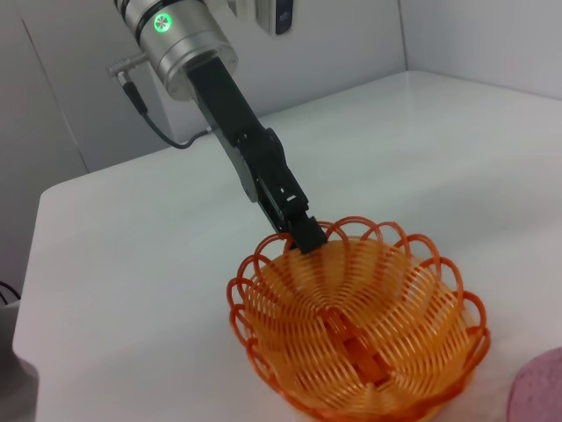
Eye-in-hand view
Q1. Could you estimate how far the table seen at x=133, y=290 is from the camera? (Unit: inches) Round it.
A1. 17 inches

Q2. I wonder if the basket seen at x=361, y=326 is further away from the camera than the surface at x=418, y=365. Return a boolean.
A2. true

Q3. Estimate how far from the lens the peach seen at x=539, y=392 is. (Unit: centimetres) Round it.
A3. 21 centimetres

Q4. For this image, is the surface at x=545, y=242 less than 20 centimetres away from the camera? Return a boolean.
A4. false

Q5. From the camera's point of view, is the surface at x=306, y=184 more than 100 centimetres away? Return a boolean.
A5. false

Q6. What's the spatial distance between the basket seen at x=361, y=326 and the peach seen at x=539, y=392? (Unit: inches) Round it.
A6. 5 inches

